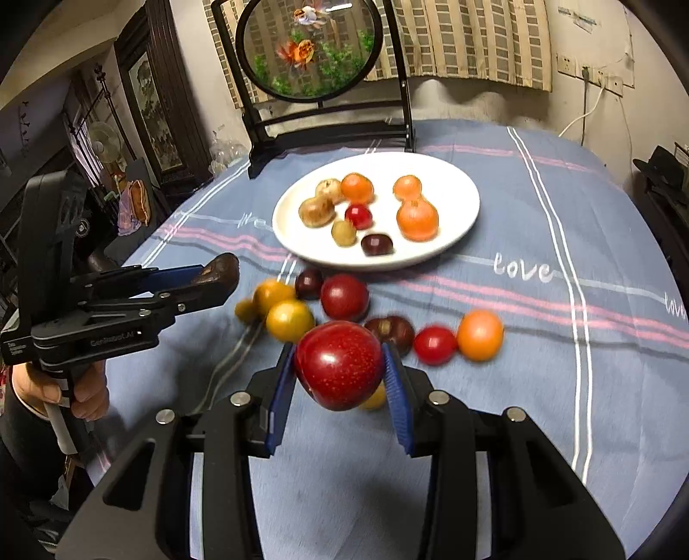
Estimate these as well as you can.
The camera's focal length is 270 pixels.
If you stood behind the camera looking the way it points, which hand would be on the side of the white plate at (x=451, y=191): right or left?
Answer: Right.
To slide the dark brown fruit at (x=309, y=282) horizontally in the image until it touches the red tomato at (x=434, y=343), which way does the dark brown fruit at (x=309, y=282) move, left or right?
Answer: Right.
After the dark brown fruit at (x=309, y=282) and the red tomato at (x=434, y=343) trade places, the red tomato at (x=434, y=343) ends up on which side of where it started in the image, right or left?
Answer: Left.
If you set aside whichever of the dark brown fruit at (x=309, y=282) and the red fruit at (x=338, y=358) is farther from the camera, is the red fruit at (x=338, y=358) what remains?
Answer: Yes.
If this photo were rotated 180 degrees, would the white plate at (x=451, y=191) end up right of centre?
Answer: No.
